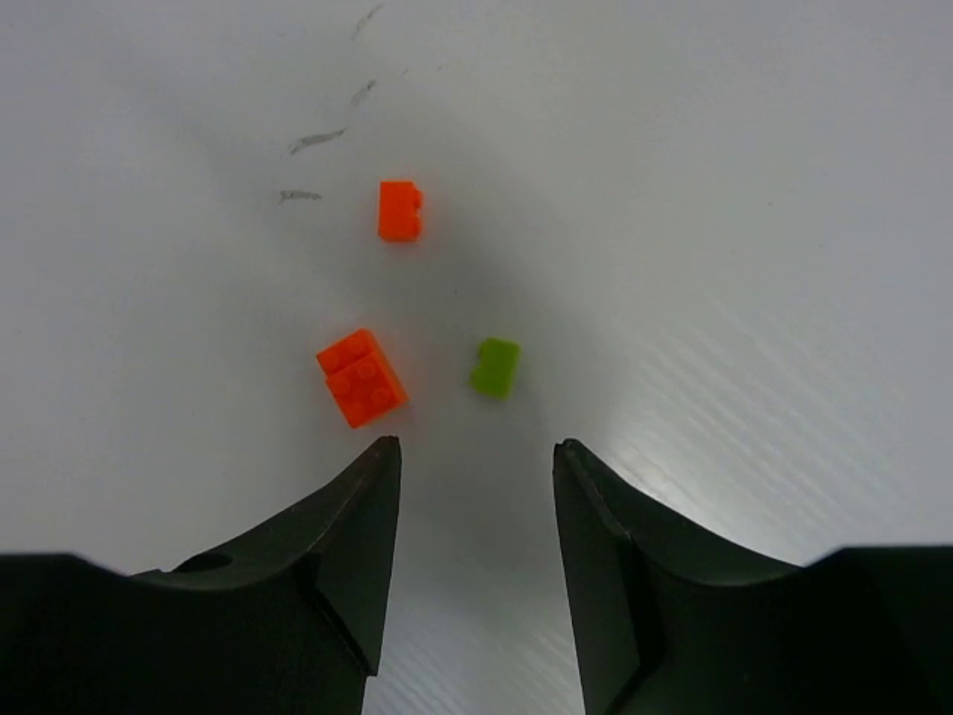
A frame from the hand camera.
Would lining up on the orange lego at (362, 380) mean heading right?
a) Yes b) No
b
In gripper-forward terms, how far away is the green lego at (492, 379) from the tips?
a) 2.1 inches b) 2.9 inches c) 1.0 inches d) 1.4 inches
c
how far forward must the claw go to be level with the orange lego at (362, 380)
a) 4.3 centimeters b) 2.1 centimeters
b
